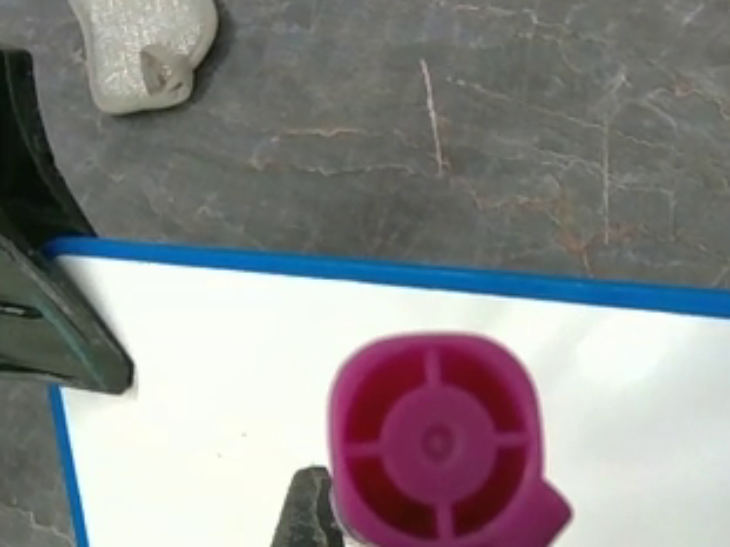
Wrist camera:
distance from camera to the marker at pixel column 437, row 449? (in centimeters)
Approximately 8.5 cm.
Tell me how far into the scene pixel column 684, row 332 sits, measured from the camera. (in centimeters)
Looks like 21.0 cm.
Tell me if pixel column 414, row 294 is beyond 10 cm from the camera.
Yes
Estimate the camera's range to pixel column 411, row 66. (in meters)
It's about 0.472 m away.
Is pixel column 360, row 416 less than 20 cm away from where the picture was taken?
Yes
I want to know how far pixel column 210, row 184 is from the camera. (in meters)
I'd estimate 0.501 m.
